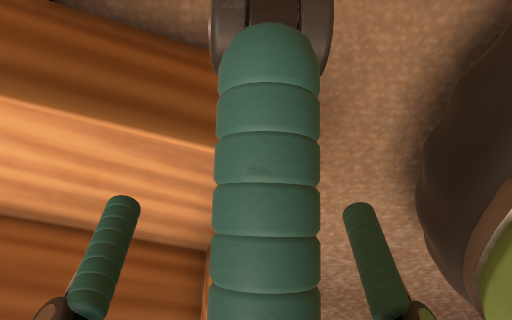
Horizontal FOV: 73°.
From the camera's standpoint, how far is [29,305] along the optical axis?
1.405 feet

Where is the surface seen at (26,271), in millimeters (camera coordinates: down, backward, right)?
(148, -456, -304)

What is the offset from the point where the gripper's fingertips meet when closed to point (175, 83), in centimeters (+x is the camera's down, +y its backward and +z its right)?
(-6.1, -15.3, -6.3)

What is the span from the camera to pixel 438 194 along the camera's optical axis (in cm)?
36.4

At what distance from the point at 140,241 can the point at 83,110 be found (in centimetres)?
36.5

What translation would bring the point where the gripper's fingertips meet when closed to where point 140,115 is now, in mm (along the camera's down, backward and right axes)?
(-29, -107, -76)

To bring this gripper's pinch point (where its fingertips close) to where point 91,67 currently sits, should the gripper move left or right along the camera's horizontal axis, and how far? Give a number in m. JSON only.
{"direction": "left", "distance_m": 0.121}

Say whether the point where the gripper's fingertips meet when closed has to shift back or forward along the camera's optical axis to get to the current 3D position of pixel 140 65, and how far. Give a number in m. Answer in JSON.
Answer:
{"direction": "forward", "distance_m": 0.156}

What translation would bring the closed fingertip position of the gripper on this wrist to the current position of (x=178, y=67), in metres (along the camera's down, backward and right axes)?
(-0.080, -0.175, -0.065)

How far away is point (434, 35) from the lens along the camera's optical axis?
0.353m

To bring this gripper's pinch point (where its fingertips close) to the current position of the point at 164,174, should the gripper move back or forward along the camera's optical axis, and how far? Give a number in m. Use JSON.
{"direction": "forward", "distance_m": 0.330}

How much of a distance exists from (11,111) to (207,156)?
22.8 cm

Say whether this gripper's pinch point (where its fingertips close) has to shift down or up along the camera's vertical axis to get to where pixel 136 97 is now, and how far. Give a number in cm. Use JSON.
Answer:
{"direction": "up", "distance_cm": 4.4}

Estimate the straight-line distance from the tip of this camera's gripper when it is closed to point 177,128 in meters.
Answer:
0.123

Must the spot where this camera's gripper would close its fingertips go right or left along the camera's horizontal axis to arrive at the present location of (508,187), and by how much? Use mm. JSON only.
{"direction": "right", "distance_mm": 216}

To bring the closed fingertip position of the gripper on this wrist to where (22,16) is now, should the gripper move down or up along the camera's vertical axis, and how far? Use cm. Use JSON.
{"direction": "up", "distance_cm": 11.6}

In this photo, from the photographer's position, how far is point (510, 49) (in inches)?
11.67

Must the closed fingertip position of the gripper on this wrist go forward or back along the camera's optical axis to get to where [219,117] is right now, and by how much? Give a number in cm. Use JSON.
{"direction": "back", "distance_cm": 8.7}

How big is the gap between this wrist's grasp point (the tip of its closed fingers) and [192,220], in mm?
414

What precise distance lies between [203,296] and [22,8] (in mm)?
409
